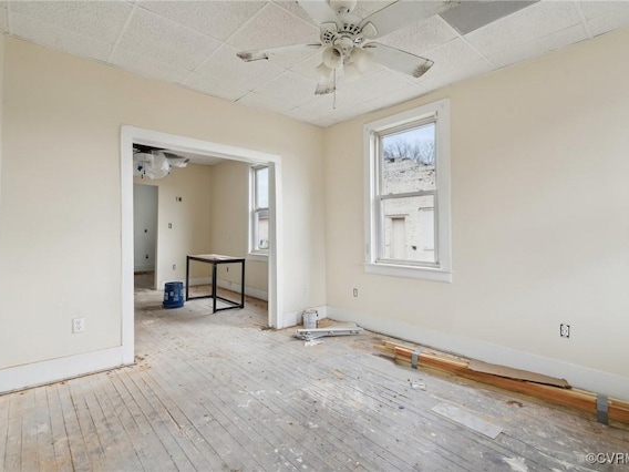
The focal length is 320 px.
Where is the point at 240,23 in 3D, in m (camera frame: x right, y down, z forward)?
(-0.51, -1.46, 2.20)

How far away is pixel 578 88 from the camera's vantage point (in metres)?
2.53

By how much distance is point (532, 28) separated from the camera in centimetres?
232

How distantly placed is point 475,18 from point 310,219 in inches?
109

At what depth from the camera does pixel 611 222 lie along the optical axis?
2.41m

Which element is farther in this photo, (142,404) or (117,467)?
(142,404)

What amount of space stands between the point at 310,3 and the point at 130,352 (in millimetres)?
3018

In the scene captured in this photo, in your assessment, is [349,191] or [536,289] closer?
[536,289]

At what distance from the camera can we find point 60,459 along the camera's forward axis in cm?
165

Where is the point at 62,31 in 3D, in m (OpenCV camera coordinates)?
(-1.82, -1.47, 2.25)

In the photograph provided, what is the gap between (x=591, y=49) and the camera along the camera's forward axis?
8.09ft

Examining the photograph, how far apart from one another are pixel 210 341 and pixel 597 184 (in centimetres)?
369

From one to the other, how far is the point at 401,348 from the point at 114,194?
9.67ft

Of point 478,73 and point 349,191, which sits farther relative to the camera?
point 349,191

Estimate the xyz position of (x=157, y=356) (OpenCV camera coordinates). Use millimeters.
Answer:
(-1516, 1157, 3052)

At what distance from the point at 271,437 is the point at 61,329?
1.94m

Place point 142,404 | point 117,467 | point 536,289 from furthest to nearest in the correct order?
point 536,289 > point 142,404 > point 117,467

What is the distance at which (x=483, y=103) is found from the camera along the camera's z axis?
302 centimetres

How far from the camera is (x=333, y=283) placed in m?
4.43

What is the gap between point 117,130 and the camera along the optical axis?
2792 mm

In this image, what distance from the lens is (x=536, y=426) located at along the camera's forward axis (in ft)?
6.82

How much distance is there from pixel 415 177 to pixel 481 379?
6.70 ft

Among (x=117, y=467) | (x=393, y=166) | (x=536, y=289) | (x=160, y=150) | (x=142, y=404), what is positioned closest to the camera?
(x=117, y=467)
